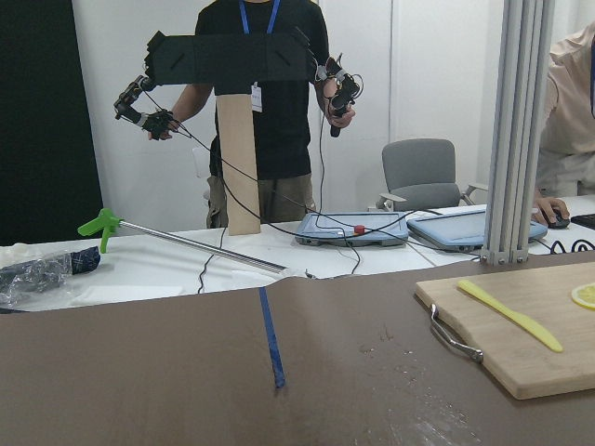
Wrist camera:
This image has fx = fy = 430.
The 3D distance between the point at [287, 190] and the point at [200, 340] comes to 1.11 m.
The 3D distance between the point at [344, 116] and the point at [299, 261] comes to 0.53 m.
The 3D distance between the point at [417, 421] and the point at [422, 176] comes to 2.08 m.
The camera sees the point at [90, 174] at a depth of 2.24 m.
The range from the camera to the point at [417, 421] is 0.38 m.
